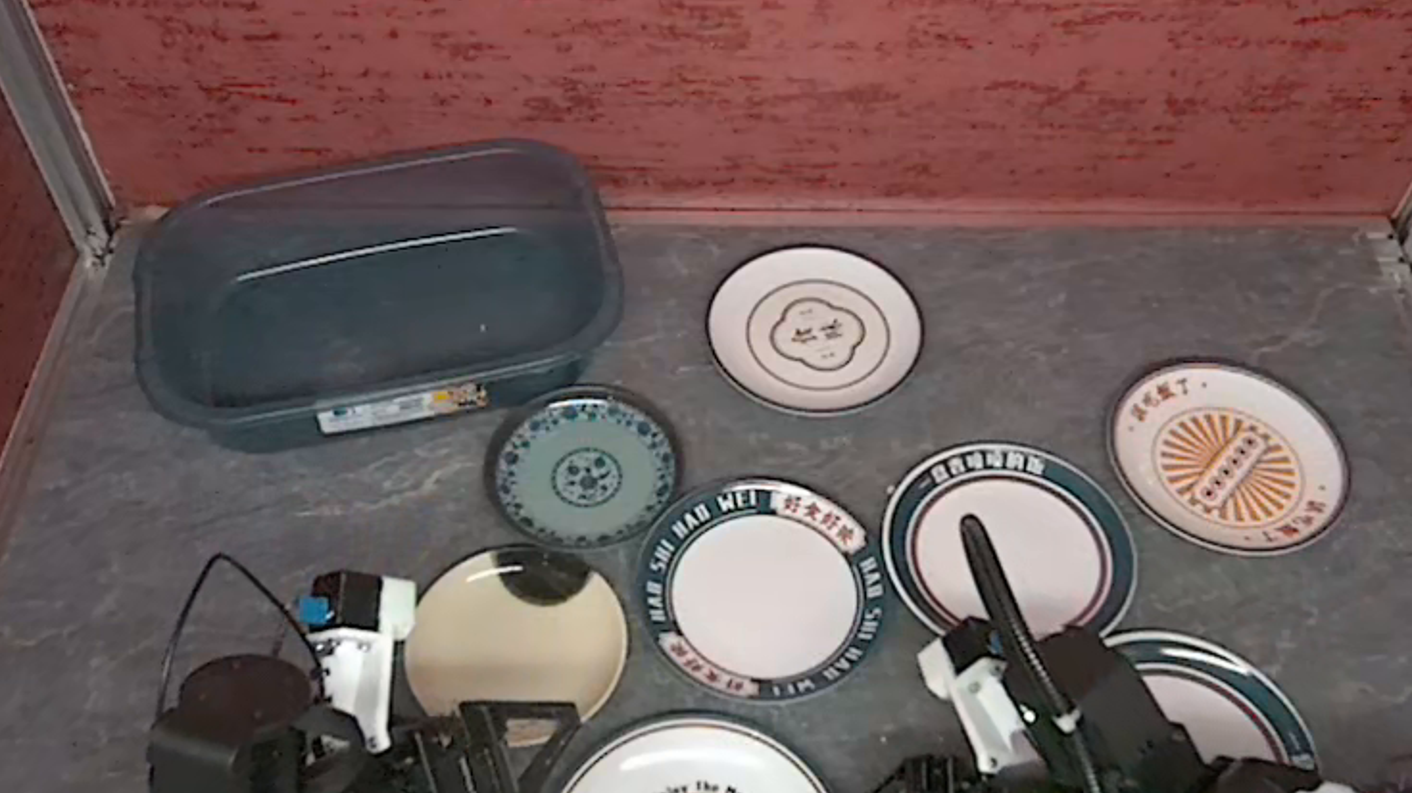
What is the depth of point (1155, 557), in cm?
102.4
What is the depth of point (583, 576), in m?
0.993
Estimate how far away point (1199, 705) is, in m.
0.954
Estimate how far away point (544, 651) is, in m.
0.970
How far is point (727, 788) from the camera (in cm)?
90.3
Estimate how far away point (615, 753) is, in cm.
90.2
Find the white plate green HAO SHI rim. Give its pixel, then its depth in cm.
(752, 590), 100.4 cm
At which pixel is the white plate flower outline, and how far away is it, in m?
(815, 329), 1.162 m
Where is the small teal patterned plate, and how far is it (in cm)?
(581, 465), 107.5 cm
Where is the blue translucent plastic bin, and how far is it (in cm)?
(269, 308), 118.4 cm
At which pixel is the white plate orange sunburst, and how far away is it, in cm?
(1234, 456), 108.4 cm
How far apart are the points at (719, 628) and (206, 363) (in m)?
0.480
